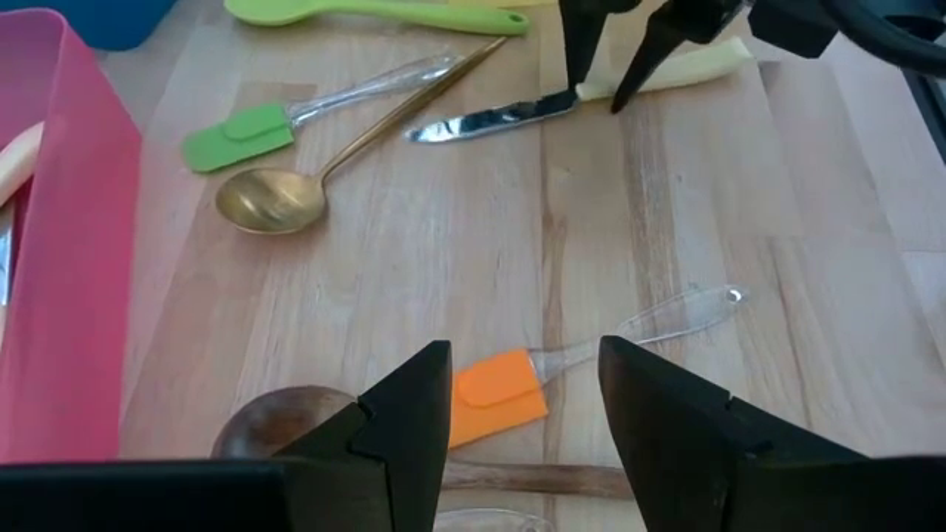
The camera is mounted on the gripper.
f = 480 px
Would moving the gripper right in the camera's view bring it closer to the gold metal spoon near column 274, row 200? Answer: no
In a 1x2 grid whose cells are indexed by increasing x, which cell contains the dark brown wooden spoon near column 281, row 421, column 1 or column 0? Answer: column 0
If the two vertical halves of the frame changed places, would the gold metal spoon near column 274, row 200 be found to the right of the centre line? Answer: yes
Which sideways direction, left or right, would bring the gripper nearer to the dark brown wooden spoon near column 281, row 421 as the camera sees it? Answer: left
